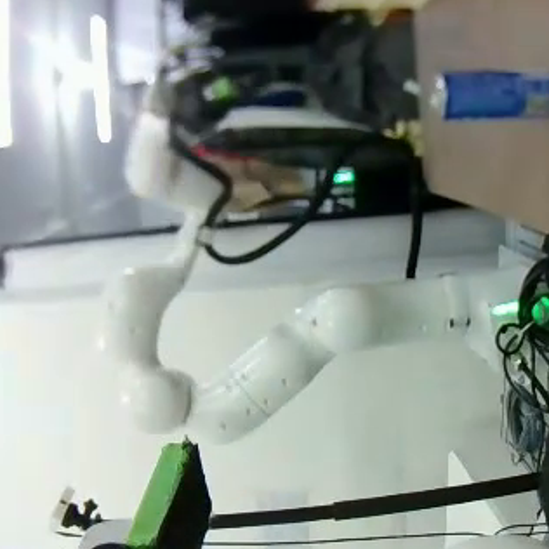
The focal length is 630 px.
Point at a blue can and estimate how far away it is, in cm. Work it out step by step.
Position in the image: (499, 94)
Edges: (499, 72), (499, 119)
Size in the image = 119 - 72 = 47 px
Real size: about 4.8 cm
Depth = focal length * real size / size in the image = 630 * 4.8 / 47 = 64.3 cm
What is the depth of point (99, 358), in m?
1.84
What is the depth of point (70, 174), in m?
2.86
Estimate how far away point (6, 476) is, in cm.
190.0
